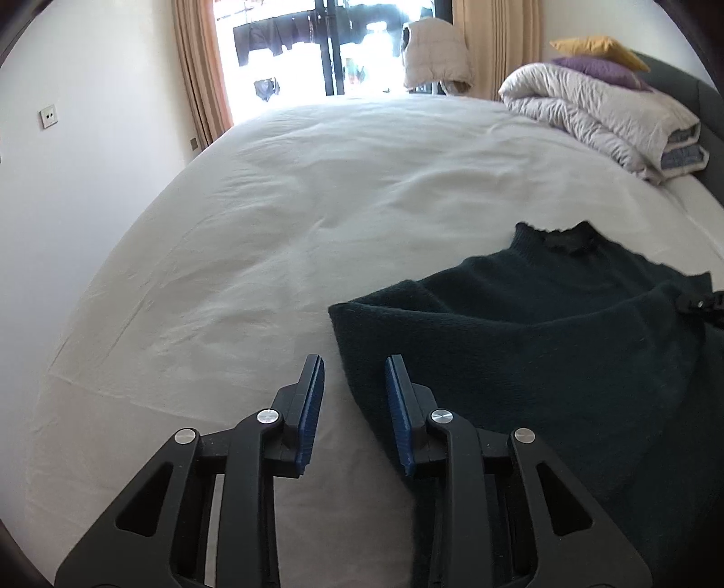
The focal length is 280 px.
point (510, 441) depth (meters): 0.065
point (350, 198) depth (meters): 0.314
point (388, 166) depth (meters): 0.381
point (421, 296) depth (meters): 0.176
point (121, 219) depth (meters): 1.051
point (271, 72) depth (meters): 2.453
